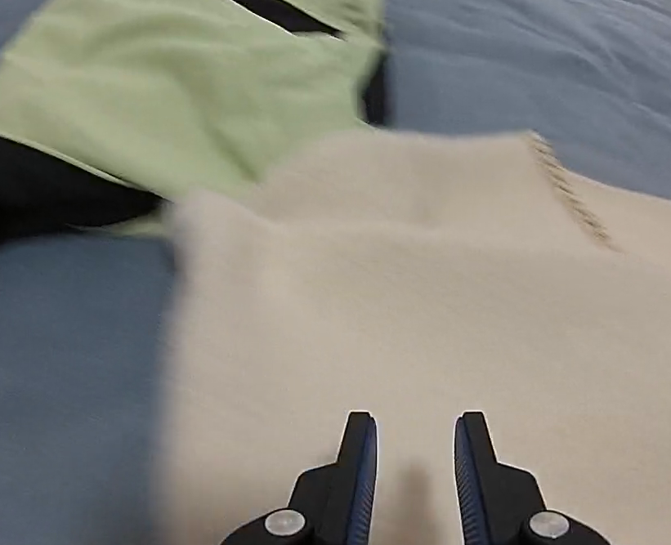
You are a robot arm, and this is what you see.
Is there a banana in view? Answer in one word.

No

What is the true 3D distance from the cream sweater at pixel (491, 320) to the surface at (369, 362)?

My estimate is 2.1 inches.

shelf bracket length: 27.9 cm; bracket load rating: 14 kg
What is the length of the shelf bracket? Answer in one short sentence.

The shelf bracket is 27.9 cm long.

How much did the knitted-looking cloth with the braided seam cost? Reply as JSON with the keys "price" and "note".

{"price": null, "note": "The price can't be told from the photo."}

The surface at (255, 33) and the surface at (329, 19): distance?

My estimate is 2.6 inches.

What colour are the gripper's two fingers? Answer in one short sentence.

The gripper's fingers are black.

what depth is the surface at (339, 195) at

Somewhere near 8.9 inches.

